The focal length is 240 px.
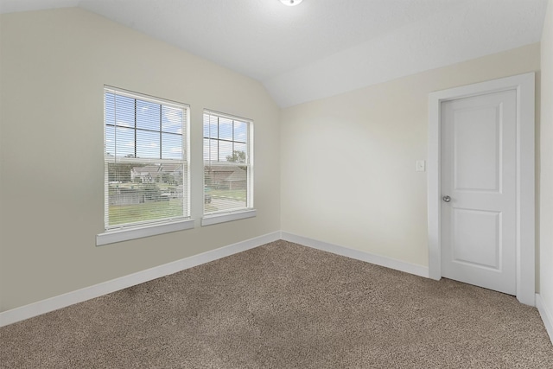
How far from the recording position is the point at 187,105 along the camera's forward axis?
300 cm

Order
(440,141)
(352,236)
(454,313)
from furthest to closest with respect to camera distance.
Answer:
(352,236) → (440,141) → (454,313)

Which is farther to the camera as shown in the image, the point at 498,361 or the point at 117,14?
the point at 117,14

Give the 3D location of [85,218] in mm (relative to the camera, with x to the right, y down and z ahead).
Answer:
(-1776, 313, 2256)

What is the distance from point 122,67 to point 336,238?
336 cm

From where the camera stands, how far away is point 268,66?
3340 millimetres

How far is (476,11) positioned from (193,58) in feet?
9.52

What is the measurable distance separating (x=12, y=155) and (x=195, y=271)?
1.97 metres

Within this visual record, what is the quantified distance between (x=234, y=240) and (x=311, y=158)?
1.73 metres

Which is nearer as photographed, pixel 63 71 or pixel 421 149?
pixel 63 71

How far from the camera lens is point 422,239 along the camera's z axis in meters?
2.80

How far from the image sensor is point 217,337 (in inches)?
68.8

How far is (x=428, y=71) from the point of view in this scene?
2.70 meters

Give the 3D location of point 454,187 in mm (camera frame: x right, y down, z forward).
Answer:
(1928, 38, 2641)

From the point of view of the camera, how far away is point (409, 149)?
9.40 ft

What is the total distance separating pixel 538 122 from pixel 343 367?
2575 mm

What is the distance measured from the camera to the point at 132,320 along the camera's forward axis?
6.43 feet

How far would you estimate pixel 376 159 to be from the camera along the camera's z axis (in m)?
3.17

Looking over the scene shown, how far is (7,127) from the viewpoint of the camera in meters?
1.87

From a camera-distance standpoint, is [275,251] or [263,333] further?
[275,251]

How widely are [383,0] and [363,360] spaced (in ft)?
8.98

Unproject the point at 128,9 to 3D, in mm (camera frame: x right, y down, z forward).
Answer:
(-1355, -1595, 2223)

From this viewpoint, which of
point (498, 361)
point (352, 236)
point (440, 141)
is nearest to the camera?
point (498, 361)
